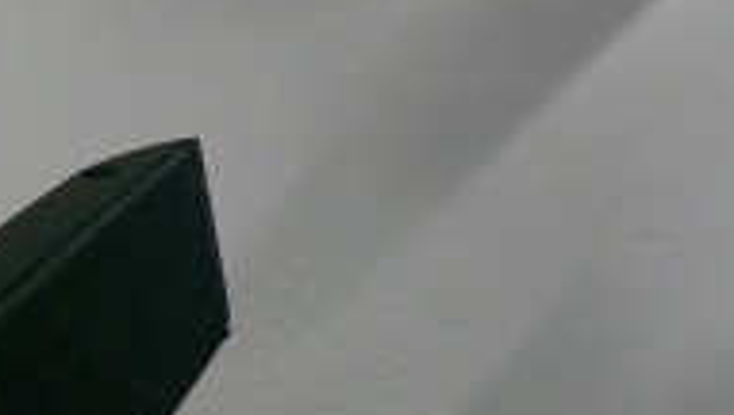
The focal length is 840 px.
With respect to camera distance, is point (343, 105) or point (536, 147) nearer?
point (536, 147)

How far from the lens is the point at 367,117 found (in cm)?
17.4

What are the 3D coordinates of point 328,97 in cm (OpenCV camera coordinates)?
(-0.7, -2.3, 18.0)

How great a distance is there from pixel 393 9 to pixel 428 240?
0.059 metres

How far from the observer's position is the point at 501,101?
0.163 meters

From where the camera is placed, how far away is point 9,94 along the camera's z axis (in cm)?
21.8

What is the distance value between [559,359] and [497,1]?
81 mm

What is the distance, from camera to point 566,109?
157mm

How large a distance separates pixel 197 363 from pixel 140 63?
125 millimetres

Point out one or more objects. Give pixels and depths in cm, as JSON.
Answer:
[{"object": "white table", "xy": [732, 121], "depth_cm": 14.2}]

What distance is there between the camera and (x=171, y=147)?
9.5 centimetres

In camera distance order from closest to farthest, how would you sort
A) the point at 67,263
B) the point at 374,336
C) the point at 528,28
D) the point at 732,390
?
the point at 67,263, the point at 732,390, the point at 374,336, the point at 528,28

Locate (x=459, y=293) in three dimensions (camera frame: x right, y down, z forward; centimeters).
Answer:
(1.7, 1.5, 14.6)

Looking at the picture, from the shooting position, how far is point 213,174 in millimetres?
182

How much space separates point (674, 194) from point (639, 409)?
39mm

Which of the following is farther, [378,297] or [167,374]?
[378,297]

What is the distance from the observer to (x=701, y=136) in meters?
0.143

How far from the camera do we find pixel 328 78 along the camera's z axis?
183 mm
